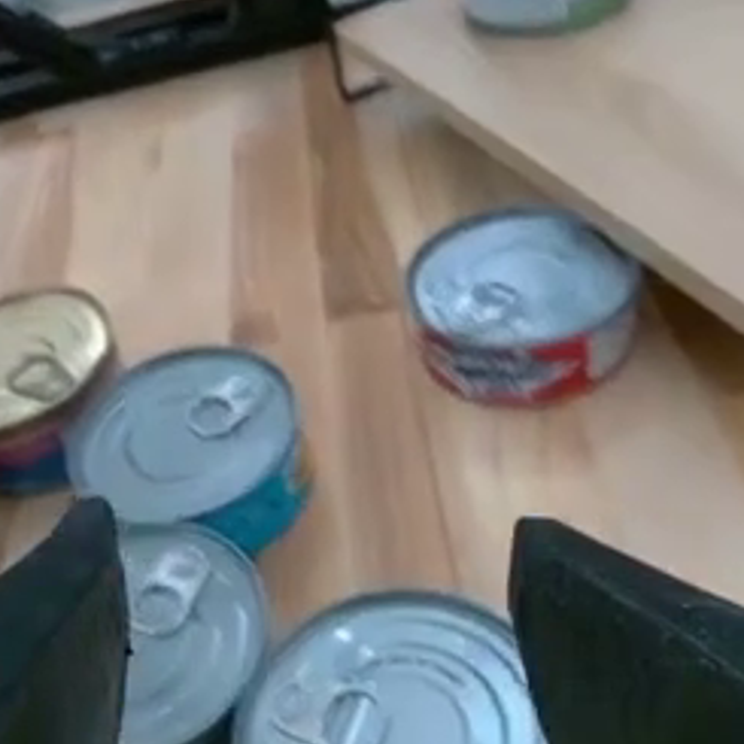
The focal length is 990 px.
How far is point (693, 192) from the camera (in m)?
0.36
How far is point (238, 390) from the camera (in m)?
0.37
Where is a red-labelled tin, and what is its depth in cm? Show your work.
Position in the image: (520, 305)
Edges: (411, 306), (636, 306)
Apparent span = 636 - 411 = 225 px
True span ≈ 8.0 cm
Depth = focal length · true span / apparent span = 990 · 8.0 / 225 = 35.2 cm
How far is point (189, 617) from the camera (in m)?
0.30
